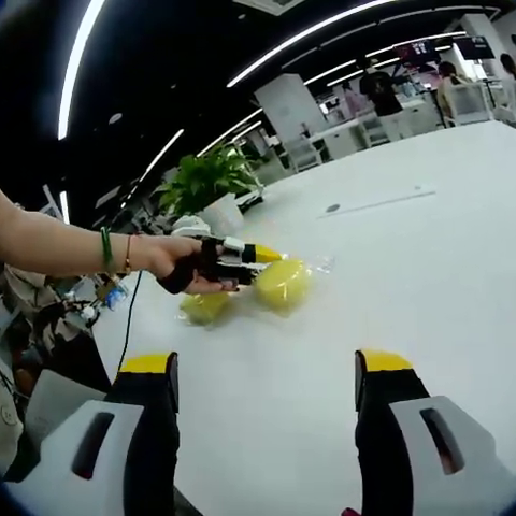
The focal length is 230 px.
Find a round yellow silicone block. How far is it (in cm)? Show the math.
Location: (282, 285)
Endpoints: (255, 285), (309, 285)
Apparent size = 309 - 255 = 54 px
Real size ≈ 8.2 cm
Depth = focal length × real size / apparent size = 230 × 8.2 / 54 = 34.9 cm
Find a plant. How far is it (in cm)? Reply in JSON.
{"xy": [205, 177], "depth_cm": 74.3}
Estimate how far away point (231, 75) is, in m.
3.383
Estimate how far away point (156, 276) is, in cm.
29.8
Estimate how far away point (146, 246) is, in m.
0.292
